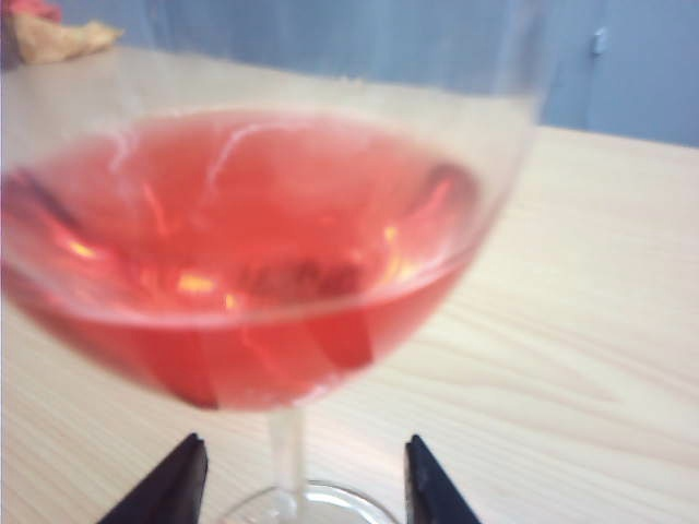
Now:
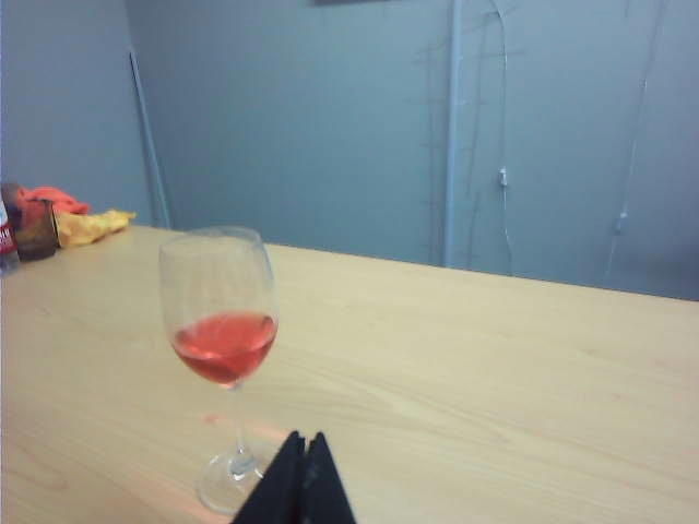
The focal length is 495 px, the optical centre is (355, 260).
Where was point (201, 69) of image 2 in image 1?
out of view
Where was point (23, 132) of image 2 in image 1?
out of view
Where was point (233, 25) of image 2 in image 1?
out of view
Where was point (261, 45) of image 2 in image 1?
out of view
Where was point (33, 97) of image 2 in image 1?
out of view
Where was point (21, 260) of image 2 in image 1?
out of view
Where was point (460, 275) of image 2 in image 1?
[624, 144]
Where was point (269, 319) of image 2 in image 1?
moved
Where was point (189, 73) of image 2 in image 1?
out of view
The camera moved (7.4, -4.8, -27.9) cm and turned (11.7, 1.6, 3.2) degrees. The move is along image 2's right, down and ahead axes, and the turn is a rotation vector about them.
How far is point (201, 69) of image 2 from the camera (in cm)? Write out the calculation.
In image 1: out of view, so can't triangulate
Depth by eye ≈ 231.9 cm
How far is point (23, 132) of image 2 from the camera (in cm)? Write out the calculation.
In image 1: out of view, so can't triangulate
Depth by eye ≈ 209.3 cm
